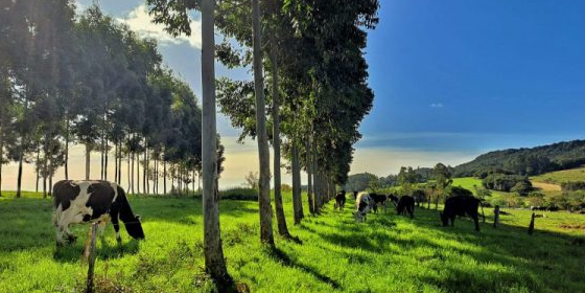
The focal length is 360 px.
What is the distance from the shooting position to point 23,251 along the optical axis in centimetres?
1102

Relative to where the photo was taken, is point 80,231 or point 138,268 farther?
point 80,231

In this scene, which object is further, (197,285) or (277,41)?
(277,41)

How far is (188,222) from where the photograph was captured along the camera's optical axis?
2039cm

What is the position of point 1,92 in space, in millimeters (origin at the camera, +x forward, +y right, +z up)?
(29326, -23673, 4384)

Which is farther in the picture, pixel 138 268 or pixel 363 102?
pixel 363 102

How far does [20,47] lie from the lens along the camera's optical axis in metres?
32.0

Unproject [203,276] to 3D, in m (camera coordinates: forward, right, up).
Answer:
(8.04, -2.01, -2.93)

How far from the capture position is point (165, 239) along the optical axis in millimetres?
14049

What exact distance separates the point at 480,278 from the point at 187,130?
6212cm

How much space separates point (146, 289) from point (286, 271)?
355 cm

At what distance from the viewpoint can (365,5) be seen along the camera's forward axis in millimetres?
13770

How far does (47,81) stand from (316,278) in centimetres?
3660

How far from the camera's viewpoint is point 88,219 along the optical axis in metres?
13.1

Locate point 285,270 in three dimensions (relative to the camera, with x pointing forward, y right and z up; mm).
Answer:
(9421, -176, -3279)

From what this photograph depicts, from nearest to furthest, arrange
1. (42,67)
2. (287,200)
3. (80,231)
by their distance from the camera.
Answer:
(80,231) < (42,67) < (287,200)

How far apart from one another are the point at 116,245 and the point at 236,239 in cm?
416

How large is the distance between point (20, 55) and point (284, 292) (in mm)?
36253

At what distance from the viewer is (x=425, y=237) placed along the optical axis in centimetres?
1647

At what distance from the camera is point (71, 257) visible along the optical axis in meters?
10.5

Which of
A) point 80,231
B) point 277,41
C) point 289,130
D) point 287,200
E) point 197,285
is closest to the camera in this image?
point 197,285

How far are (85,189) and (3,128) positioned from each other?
105 ft

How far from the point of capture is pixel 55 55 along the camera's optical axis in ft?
116
